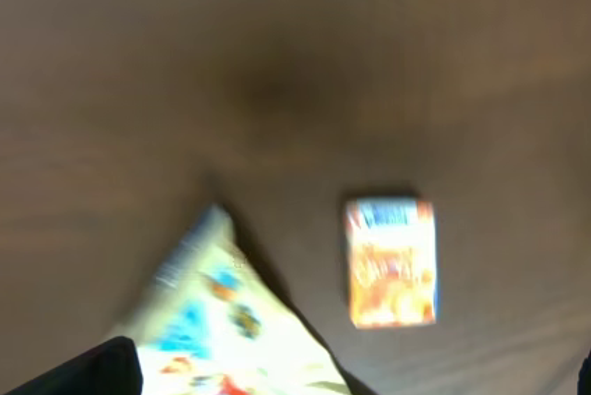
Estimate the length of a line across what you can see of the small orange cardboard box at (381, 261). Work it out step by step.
Actual size: about 5.2 cm
Edges: (348, 263), (437, 259)
Size in the image = sqrt((437 - 348)^2 + (263 - 259)^2) = 89 px
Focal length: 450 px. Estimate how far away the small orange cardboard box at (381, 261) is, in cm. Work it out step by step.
Distance = focal length * actual size / size in the image = 450 * 5.2 / 89 = 26.3 cm
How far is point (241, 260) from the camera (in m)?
0.26
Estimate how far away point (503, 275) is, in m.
0.30
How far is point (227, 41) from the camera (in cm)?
29.7
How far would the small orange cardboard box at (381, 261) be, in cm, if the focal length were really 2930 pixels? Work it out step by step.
Distance = focal length * actual size / size in the image = 2930 * 5.2 / 89 = 171.2 cm
